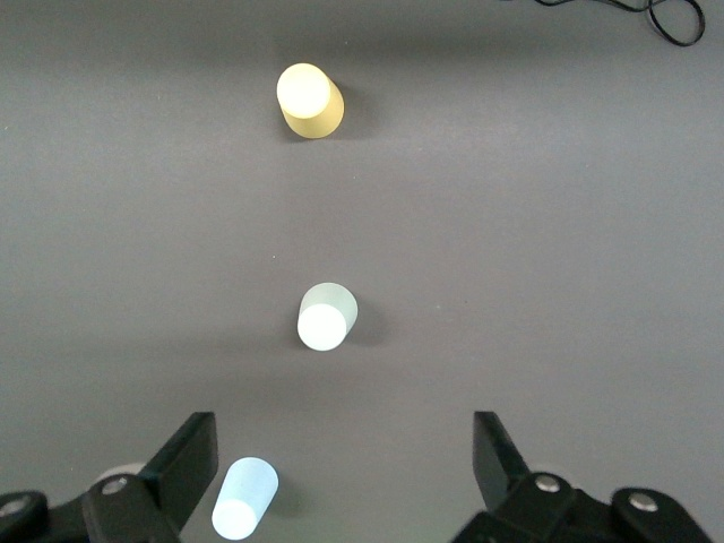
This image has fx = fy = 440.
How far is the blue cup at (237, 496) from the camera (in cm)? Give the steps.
True span ≈ 6.5 cm
Endpoints: (221, 488), (266, 510)
Apparent span = √((266 − 221)² + (510 − 488)²) = 50 px
Distance = focal length × true span ÷ apparent span = 440 × 6.5 ÷ 50 = 57.2 cm
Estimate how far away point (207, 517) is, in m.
0.641
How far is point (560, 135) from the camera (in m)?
0.546
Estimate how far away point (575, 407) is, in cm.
60.7
